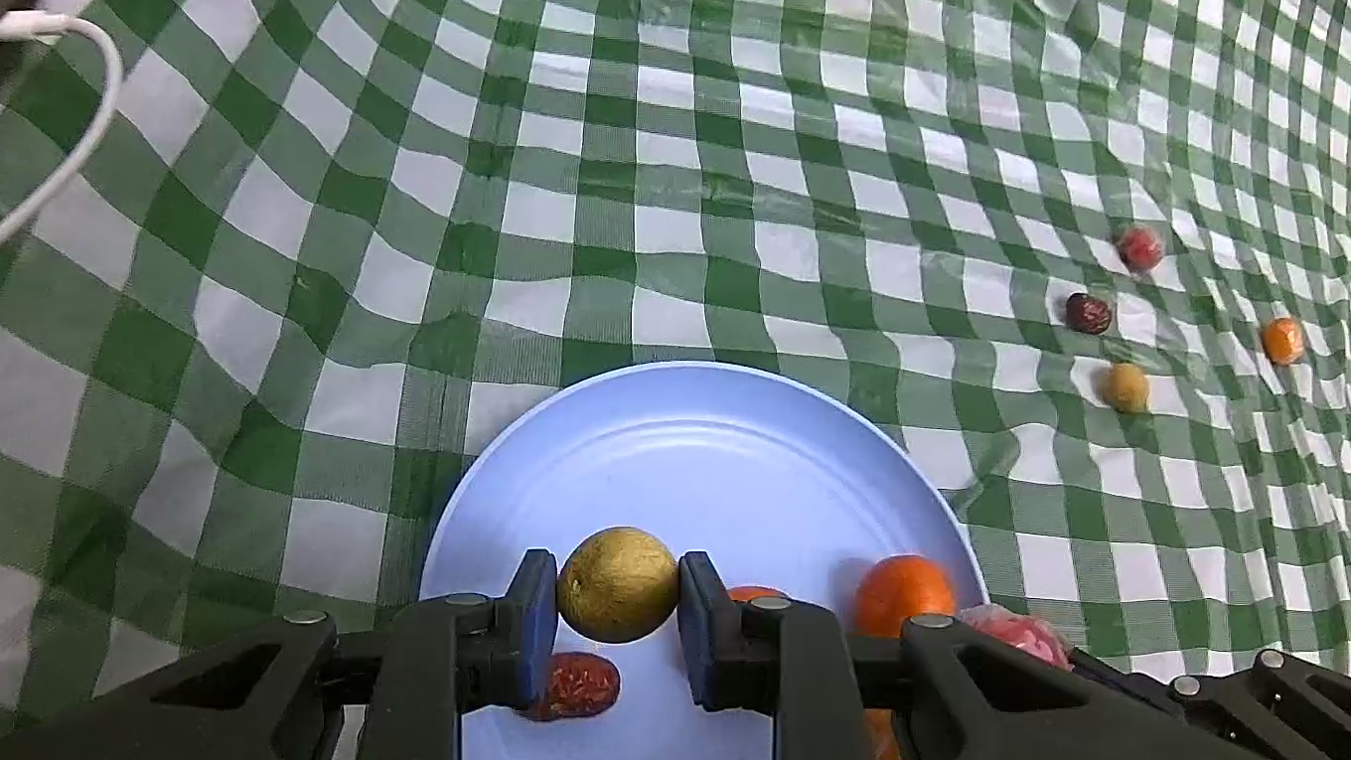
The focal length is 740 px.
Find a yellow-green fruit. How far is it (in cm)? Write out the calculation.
Location: (618, 579)
Edges: (617, 528), (617, 642)
Span in pixels = 642 - 528 = 114 px
Actual span ≈ 2.3 cm
Distance = focal length * actual span / span in pixels = 740 * 2.3 / 114 = 14.9 cm
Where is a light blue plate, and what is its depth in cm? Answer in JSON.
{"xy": [744, 468], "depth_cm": 27.3}
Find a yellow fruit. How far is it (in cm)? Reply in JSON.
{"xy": [1125, 386], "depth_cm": 33.4}
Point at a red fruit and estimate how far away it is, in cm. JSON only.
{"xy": [1141, 247], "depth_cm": 40.2}
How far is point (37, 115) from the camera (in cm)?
15.1
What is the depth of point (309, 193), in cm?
26.3
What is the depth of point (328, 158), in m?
0.276
